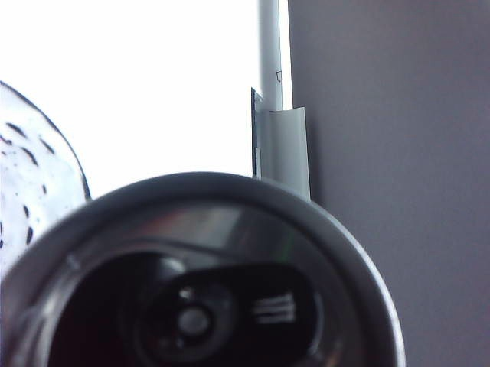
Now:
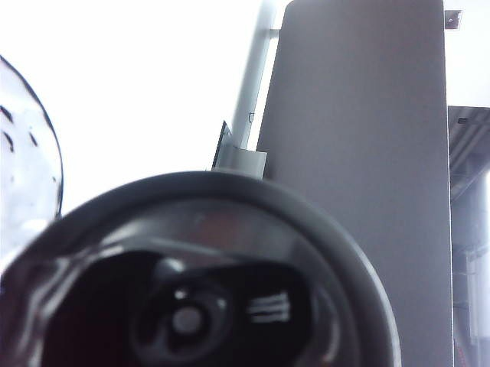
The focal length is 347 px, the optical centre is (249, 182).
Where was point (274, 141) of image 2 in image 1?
[310, 97]
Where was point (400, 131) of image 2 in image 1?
[444, 41]
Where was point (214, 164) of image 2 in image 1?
[254, 134]
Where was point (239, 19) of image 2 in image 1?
out of view
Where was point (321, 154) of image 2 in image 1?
[361, 93]
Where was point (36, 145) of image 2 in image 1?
[52, 152]
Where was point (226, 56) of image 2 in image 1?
[236, 21]
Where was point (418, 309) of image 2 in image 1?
out of view
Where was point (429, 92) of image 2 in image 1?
out of view
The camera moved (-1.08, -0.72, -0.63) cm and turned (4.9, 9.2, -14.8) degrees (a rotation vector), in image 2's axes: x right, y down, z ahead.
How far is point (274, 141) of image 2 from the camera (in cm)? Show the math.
Match in image 1: (310, 97)
Lens distortion: small
Without the rotation = (310, 97) rotated by (-4.9, -9.2, 14.8) degrees = (269, 140)
Disparity in x = 269 − 274 = -5 px, too small to triangulate
Estimated depth ≈ 61.7 cm
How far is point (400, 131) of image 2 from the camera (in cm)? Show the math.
Match in image 1: (444, 41)
Lens distortion: small
Without the rotation = (444, 41) rotated by (-4.9, -9.2, 14.8) degrees = (395, 125)
Disparity in y = 125 − 131 = -6 px, too small to triangulate
Estimated depth ≈ 57.1 cm
